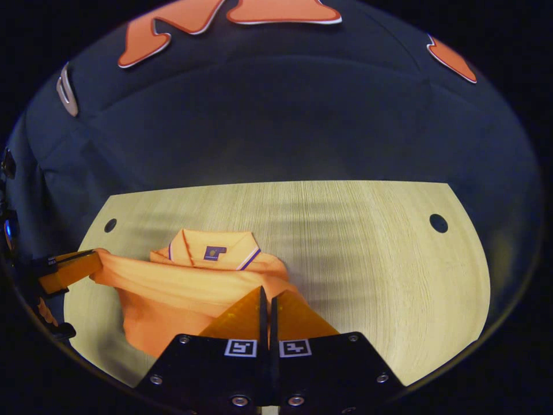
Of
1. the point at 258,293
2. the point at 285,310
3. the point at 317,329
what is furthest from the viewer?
the point at 258,293

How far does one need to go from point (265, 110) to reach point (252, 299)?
294 mm

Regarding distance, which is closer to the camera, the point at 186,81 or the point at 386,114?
the point at 186,81

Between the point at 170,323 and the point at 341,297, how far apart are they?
26.5 centimetres

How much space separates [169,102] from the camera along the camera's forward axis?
235mm

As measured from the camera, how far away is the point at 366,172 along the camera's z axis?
0.375 metres

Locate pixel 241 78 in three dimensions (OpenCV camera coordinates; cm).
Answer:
(-4.7, -21.9, 20.8)

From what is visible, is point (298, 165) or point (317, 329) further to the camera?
point (298, 165)

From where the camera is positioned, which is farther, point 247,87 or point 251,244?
point 251,244

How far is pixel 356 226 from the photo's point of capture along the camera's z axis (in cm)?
32.0

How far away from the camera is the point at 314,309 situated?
21.9 cm

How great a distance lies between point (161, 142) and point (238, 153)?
17.5 centimetres

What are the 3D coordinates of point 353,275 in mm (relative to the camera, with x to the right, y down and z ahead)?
(121, 118, 251)

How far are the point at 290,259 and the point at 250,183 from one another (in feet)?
0.766

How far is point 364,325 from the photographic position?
7.36 inches

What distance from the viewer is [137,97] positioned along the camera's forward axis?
0.207 meters

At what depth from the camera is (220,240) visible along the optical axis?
31.5 cm

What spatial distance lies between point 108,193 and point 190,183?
0.386m

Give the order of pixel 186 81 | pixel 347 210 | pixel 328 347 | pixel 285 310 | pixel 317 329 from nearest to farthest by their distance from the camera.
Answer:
pixel 328 347
pixel 317 329
pixel 285 310
pixel 186 81
pixel 347 210

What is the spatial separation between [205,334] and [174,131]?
1.221 ft

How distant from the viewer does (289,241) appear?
12.29 inches

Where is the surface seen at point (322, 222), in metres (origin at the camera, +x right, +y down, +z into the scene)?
(0.085, 0.030, 0.335)

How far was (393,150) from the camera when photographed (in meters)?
0.305
